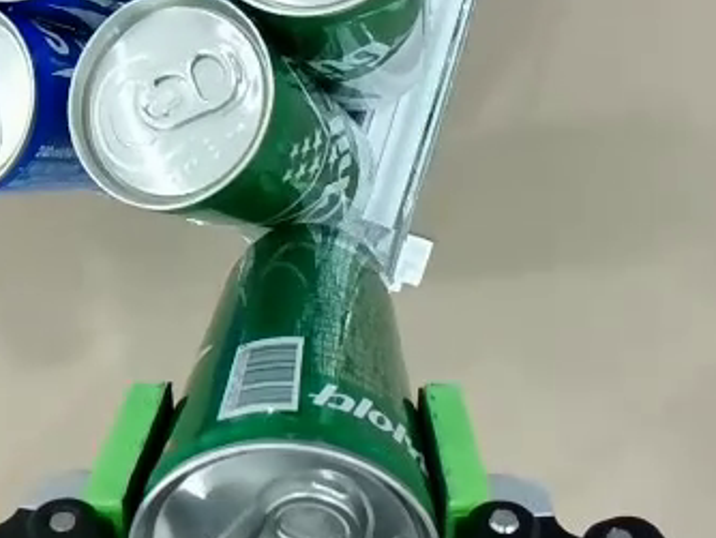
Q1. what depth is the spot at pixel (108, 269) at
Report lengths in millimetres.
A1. 332

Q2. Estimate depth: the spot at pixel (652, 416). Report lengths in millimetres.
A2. 310

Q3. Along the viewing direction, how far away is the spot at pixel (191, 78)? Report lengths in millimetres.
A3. 169

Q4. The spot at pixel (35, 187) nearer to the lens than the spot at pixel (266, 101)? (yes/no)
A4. no

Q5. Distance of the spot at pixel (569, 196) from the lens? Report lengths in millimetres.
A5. 302

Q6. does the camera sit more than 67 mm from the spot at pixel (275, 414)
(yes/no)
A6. yes

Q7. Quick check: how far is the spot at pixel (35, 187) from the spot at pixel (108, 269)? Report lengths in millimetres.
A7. 131

